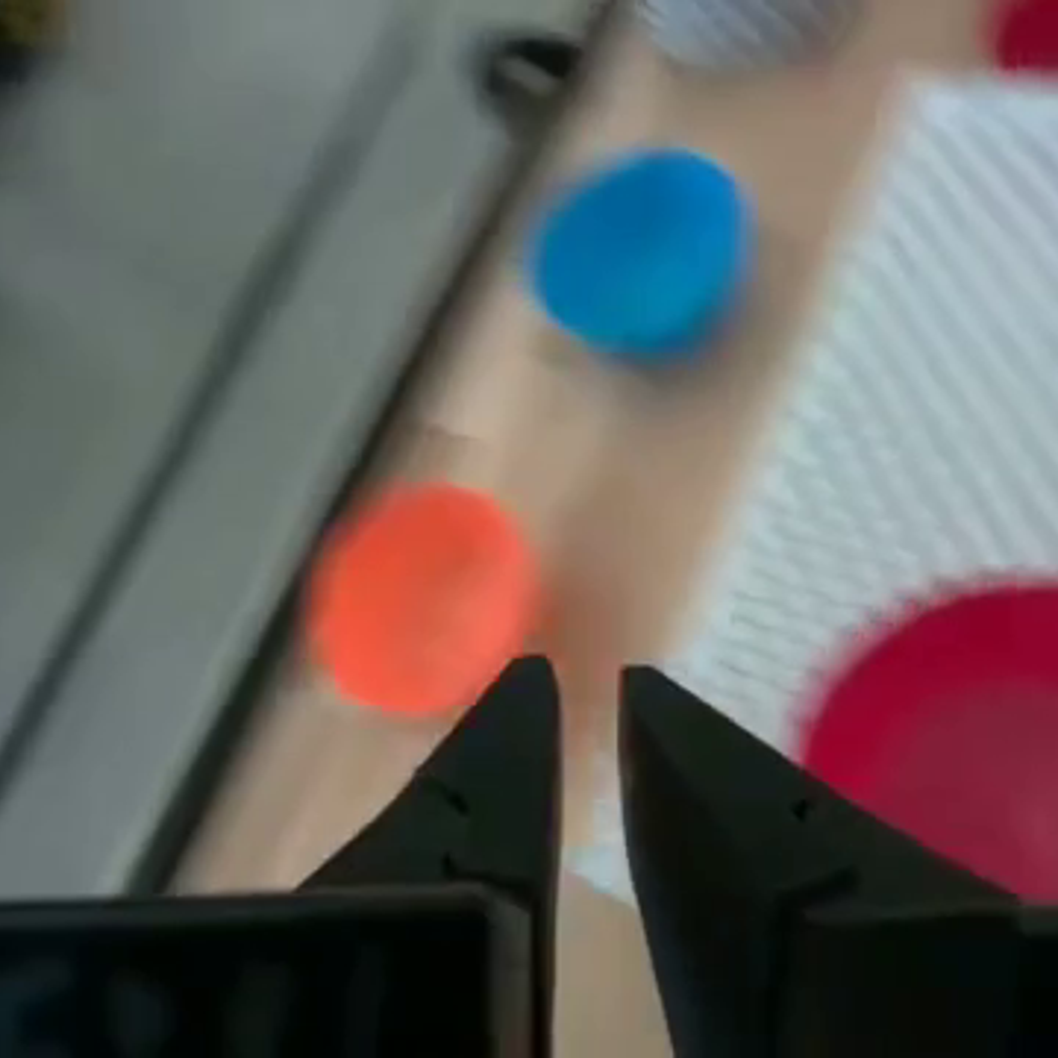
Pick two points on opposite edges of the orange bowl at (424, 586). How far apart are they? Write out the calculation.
Actual size ≈ 11.9 cm
Endpoints: (336, 683), (504, 514)
Size in pixels = √((504 − 336)² + (683 − 514)²) = 238 px
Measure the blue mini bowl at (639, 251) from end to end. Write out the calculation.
Actual size ≈ 11.7 cm
Endpoints: (585, 342), (707, 159)
Size in pixels = √((707 − 585)² + (342 − 159)²) = 220 px
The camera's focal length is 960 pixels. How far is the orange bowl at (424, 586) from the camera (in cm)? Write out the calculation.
Distance from the camera = focal length × actual size / size in pixels = 960 × 11.9 / 238 = 48.0 cm
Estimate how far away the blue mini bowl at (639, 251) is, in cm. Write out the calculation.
Distance from the camera = focal length × actual size / size in pixels = 960 × 11.7 / 220 = 51.1 cm
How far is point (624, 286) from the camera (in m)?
0.543
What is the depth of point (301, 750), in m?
0.511
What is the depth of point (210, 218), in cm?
211.7
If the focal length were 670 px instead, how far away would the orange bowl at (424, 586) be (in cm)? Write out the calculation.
Distance from the camera = focal length × actual size / size in pixels = 670 × 11.9 / 238 = 33.5 cm
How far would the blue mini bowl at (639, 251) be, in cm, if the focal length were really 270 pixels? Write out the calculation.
Distance from the camera = focal length × actual size / size in pixels = 270 × 11.7 / 220 = 14.4 cm
